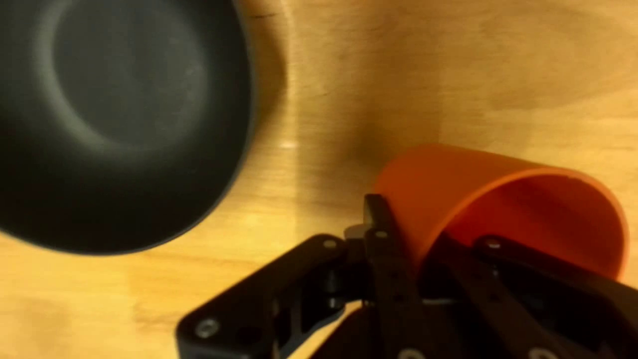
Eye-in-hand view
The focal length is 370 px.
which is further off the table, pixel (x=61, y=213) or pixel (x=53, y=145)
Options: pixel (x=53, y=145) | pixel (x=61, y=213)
pixel (x=61, y=213)

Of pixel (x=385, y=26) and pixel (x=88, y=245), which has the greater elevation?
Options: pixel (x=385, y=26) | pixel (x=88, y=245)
pixel (x=88, y=245)

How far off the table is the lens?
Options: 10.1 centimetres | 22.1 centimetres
22.1 centimetres

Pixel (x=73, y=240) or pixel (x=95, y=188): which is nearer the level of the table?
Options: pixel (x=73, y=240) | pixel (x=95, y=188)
pixel (x=95, y=188)

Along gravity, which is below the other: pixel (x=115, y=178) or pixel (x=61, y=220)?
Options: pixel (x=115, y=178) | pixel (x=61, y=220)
pixel (x=115, y=178)

